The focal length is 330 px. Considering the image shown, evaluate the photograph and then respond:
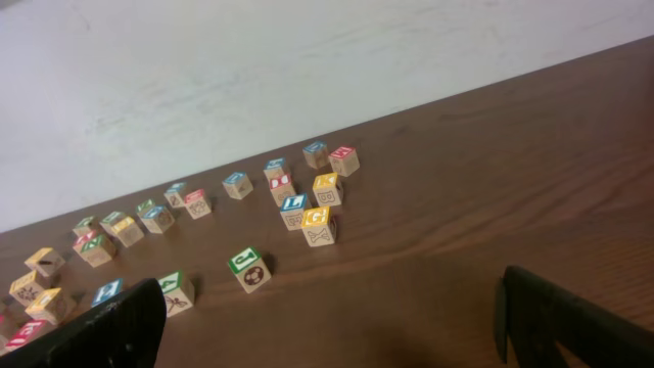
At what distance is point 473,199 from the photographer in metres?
0.35

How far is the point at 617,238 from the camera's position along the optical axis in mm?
262

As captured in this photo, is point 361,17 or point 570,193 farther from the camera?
point 361,17

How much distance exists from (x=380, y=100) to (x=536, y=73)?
26.7cm

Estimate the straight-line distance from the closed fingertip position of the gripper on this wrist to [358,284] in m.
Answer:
0.22

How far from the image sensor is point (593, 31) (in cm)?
54.5

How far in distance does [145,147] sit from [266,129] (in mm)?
233

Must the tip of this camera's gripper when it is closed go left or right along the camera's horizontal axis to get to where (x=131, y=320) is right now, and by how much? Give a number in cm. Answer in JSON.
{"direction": "left", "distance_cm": 4.5}

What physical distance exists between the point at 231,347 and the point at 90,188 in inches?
22.06

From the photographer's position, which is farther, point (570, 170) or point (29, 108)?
point (29, 108)

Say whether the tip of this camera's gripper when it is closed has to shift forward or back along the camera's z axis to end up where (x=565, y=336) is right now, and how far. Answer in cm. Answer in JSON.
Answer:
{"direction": "back", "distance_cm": 2.5}

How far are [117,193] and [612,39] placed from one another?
0.95 metres

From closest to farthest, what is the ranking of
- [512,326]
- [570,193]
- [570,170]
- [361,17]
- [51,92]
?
[512,326]
[570,193]
[570,170]
[361,17]
[51,92]

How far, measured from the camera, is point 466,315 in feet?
0.81

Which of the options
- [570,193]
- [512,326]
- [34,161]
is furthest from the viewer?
[34,161]

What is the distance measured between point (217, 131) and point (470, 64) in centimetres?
46.4

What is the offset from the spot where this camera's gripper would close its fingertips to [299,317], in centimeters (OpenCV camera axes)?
(-2.1, 8.5, 20.0)

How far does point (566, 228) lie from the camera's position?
28.4 centimetres

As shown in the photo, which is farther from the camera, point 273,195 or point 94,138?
point 94,138

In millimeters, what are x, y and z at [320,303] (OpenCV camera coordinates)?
(-3, 109, 300)

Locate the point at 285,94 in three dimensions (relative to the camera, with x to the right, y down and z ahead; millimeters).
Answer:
(-67, -154, 581)

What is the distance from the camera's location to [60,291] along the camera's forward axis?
0.40 meters

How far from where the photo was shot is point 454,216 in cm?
33.8

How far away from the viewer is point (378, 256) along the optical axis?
1.070 feet

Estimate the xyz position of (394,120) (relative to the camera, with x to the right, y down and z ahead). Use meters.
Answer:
(0.123, -0.108, 0.573)

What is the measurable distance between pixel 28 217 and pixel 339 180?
0.70 m

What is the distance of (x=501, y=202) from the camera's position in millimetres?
333
